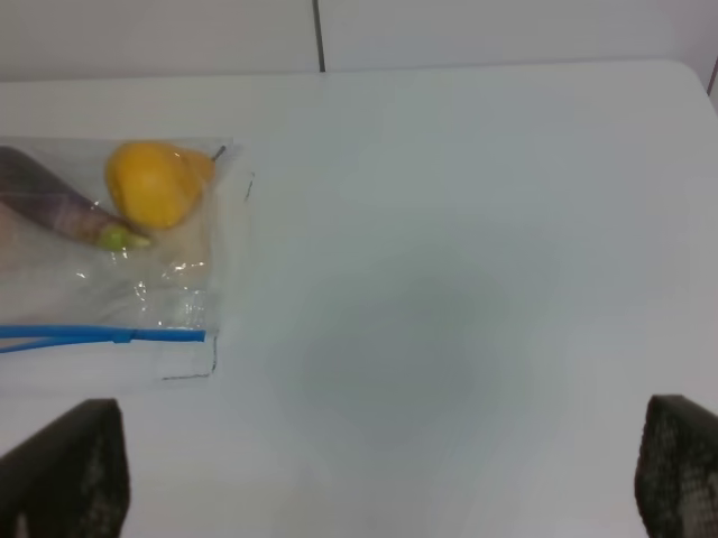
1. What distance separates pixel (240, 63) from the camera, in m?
0.688 meters
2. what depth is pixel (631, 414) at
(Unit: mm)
421 millimeters
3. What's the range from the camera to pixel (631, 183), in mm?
560 millimeters
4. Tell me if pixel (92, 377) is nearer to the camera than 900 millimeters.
Yes
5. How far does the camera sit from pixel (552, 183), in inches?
22.1 inches
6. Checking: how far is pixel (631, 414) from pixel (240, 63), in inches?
19.3 inches
